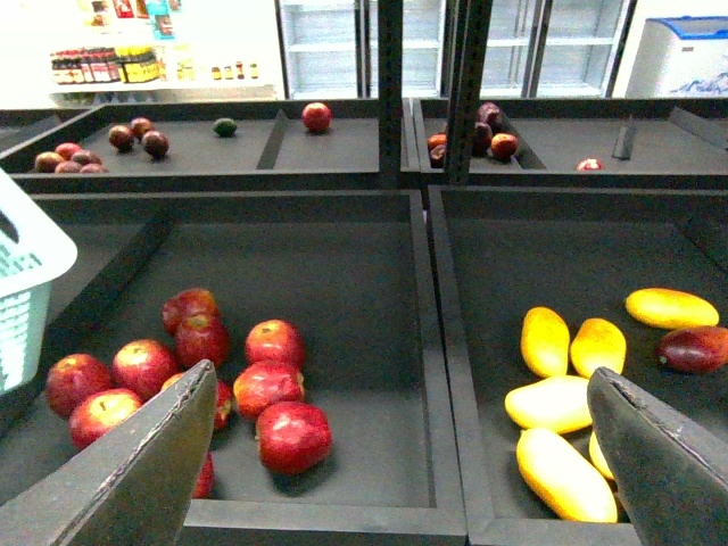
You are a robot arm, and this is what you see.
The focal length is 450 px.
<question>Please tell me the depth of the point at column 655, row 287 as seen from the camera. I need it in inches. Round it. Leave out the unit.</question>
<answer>31</answer>
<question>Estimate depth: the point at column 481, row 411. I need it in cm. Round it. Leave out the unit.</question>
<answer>57</answer>
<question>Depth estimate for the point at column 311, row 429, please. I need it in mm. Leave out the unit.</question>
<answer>491</answer>
